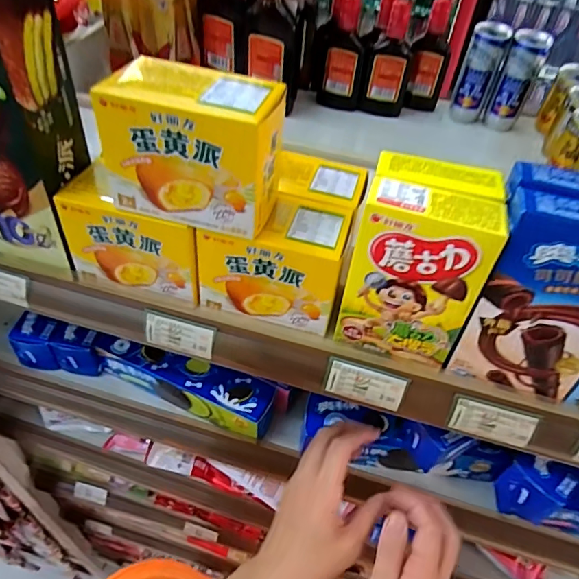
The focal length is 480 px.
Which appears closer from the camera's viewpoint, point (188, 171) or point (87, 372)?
point (188, 171)

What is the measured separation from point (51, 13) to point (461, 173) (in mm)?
291

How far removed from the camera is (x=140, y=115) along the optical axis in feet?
0.939

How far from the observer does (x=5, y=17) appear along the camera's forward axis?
0.276 m

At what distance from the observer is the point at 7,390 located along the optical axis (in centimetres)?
62.8

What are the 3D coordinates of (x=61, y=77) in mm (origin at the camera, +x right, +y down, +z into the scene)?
(-160, -149, 334)

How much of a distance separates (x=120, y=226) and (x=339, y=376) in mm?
202

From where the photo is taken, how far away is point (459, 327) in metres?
0.334

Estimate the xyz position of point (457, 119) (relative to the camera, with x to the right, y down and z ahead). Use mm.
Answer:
(267, -271, 758)

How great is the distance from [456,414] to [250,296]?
0.182m

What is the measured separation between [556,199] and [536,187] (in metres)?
0.014

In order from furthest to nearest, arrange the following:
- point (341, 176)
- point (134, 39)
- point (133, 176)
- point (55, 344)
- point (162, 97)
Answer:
point (134, 39), point (55, 344), point (341, 176), point (133, 176), point (162, 97)

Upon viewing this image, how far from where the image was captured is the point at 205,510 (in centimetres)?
76.7

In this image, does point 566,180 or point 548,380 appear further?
point 548,380

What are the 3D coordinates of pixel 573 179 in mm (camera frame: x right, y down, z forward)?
(181, -70, 302)

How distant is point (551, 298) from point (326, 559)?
0.258m

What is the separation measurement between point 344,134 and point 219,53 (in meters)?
0.233

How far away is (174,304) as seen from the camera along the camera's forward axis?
0.396m

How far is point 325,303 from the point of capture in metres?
0.357

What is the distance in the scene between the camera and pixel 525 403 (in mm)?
360

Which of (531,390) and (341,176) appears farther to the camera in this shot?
(341,176)

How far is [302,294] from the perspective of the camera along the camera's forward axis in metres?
0.356

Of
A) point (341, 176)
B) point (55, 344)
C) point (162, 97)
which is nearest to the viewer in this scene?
point (162, 97)
